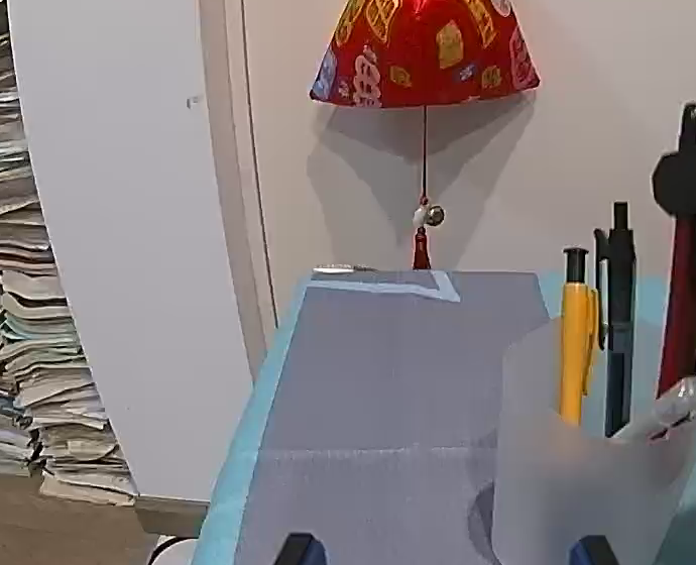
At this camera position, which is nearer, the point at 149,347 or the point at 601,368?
the point at 601,368

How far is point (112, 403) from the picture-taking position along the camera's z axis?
799 millimetres

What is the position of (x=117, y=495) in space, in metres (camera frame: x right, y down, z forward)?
(-0.409, 0.345, 0.971)

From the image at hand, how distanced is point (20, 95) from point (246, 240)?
0.324 metres

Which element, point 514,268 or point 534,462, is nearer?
point 534,462

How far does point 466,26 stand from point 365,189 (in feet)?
0.829

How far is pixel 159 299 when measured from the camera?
705mm

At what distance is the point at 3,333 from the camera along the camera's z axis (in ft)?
2.922

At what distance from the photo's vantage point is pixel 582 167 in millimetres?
617

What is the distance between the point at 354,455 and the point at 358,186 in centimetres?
42.0

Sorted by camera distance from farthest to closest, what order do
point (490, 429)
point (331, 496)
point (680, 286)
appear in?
1. point (490, 429)
2. point (331, 496)
3. point (680, 286)

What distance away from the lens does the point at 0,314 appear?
0.881 metres

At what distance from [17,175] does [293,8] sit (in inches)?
16.65

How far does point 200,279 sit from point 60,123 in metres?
0.244

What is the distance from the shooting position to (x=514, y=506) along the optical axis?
206 mm

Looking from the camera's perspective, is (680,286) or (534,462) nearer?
(680,286)

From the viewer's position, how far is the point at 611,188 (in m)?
0.620

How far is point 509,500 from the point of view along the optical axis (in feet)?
0.683

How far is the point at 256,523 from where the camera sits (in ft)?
0.856

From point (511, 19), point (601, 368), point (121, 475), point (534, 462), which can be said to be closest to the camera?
point (534, 462)

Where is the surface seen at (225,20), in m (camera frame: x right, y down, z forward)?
(-0.135, -0.275, 0.600)

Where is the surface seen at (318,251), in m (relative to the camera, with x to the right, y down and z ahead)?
(-0.035, -0.036, 0.716)

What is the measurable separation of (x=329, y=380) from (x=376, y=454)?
0.223 ft
